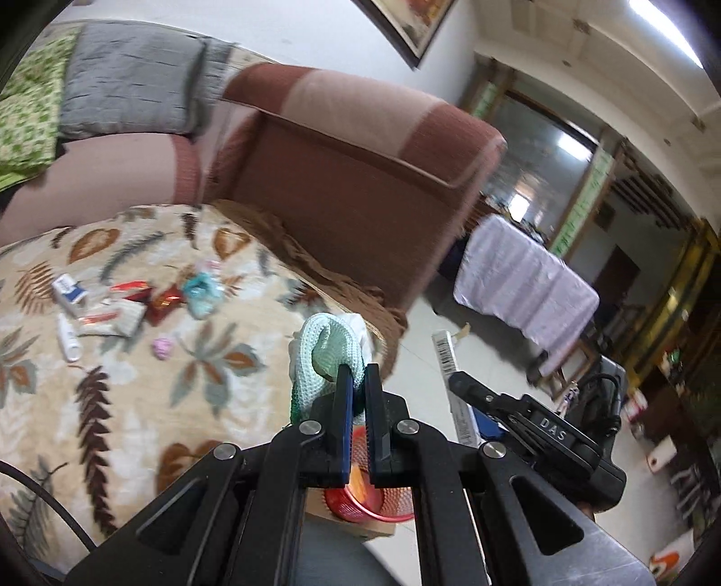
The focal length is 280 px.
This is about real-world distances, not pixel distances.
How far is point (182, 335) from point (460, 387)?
0.38 m

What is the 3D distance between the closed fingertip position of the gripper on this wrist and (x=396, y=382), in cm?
104.8

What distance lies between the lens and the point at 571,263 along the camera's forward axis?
263.0 cm

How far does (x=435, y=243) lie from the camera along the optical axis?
616 millimetres

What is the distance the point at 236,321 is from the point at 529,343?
8.209ft

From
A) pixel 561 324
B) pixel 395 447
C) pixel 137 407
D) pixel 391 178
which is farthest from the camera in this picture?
pixel 561 324

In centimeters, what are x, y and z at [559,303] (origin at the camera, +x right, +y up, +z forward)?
(123.8, -2.2, 139.0)

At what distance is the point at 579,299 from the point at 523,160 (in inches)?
79.27

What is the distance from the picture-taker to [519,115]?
2.25 metres

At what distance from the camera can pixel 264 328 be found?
17.40 inches

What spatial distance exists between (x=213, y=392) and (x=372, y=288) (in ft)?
1.45

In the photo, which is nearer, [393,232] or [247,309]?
[247,309]

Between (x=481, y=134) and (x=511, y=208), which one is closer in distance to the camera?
(x=481, y=134)

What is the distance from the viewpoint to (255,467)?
63 millimetres

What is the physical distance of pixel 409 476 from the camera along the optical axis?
0.211 ft

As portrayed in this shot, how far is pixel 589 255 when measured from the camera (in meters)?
2.62

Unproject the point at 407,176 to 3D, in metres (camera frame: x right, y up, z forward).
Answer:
(0.110, 0.283, 0.586)

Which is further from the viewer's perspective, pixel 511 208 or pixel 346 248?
pixel 511 208

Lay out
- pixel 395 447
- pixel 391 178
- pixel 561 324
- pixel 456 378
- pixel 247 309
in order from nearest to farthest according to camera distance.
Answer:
1. pixel 395 447
2. pixel 456 378
3. pixel 247 309
4. pixel 391 178
5. pixel 561 324

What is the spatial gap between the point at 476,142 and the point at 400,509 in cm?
77.7

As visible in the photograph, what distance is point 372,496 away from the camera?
53.0 cm

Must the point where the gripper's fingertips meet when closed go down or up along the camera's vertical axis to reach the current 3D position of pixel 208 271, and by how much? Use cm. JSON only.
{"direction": "up", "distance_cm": 8.6}

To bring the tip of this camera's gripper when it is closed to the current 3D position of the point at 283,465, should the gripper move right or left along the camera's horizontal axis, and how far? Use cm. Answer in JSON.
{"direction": "left", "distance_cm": 1.9}

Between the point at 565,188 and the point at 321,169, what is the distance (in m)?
3.02

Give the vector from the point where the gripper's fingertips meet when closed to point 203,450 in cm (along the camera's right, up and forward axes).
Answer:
(-17.7, -13.6, 11.5)

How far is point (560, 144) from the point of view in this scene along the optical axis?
83.95 inches

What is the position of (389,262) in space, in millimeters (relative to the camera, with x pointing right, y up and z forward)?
(73, 91, 664)
